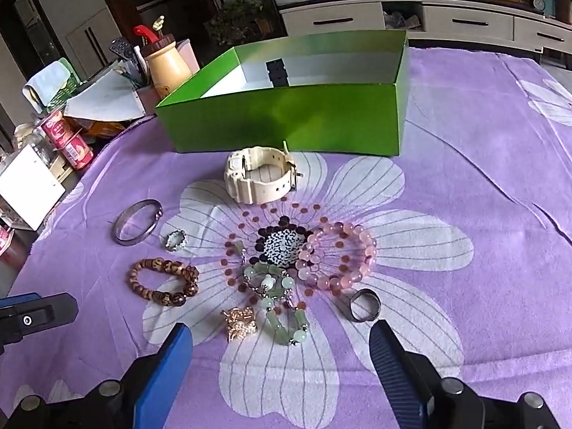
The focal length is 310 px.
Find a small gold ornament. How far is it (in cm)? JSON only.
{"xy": [241, 324], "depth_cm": 18.4}
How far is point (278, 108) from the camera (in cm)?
26.5
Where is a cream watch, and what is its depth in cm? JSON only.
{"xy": [244, 189], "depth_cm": 24.9}
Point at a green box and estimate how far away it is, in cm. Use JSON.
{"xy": [343, 100], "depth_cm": 23.4}
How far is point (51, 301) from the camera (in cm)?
14.1
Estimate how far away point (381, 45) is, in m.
0.335
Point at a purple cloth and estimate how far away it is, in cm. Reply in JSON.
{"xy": [525, 263], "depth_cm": 16.4}
